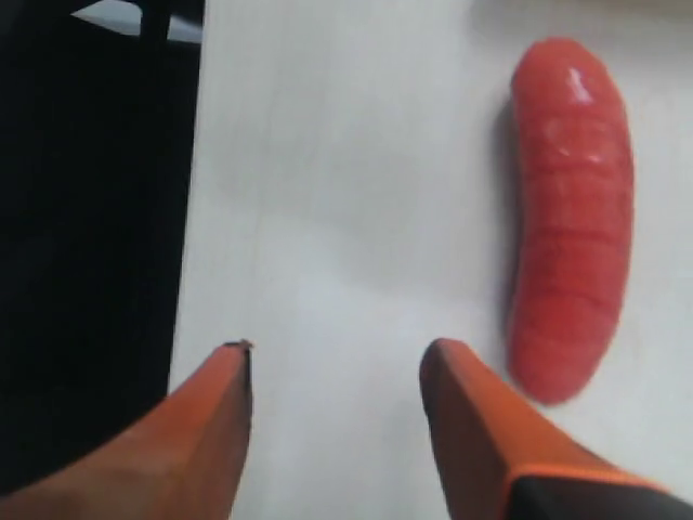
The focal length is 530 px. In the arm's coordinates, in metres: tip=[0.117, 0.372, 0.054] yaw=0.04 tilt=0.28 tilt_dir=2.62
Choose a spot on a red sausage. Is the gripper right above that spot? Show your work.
Red sausage: at (576, 156)
Where the gripper would land: (382, 299)
Gap right in the picture: about 0.051 m
Gap up in the picture: about 0.049 m
Picture right, in the arm's axes = (cos(yaw), sin(yaw)) = (cos(0.04), sin(0.04)) = (0.999, 0.040)
Picture up, in the arm's axes = (-sin(yaw), cos(yaw)) = (-0.040, 0.999)
Move = gap right * picture right + gap up * picture up = 0.051 * (0.999, 0.040) + 0.049 * (-0.040, 0.999) = (0.049, 0.051) m
Goal = tip + move = (0.117, 0.372) + (0.049, 0.051) = (0.166, 0.423) m
Distance to move = sqrt(0.049^2 + 0.051^2) = 0.071 m
Lined up (within 0.02 m)? 0.071 >= 0.02, so no
